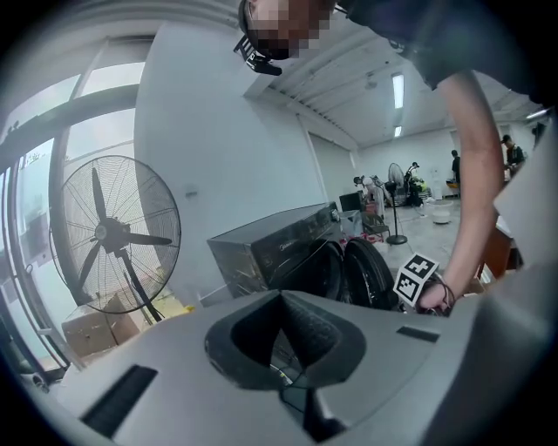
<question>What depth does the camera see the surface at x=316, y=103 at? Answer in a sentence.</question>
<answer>The camera sees the surface at x=316, y=103 at a depth of 2.41 m.</answer>
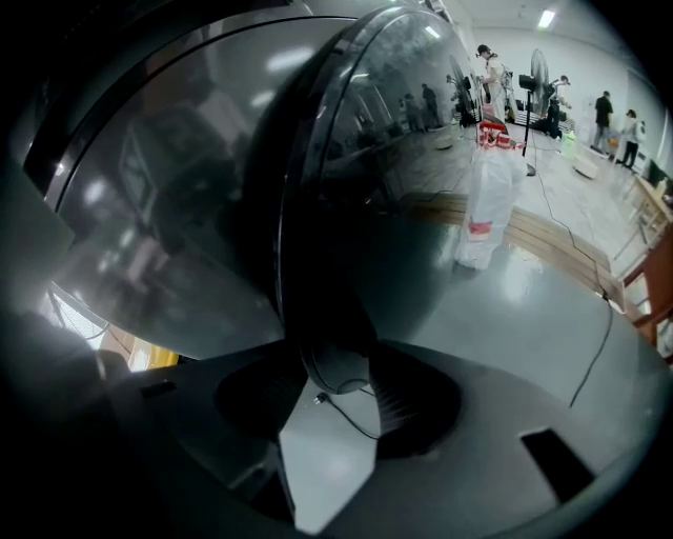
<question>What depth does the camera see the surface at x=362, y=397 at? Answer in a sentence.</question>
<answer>The camera sees the surface at x=362, y=397 at a depth of 0.50 m.</answer>
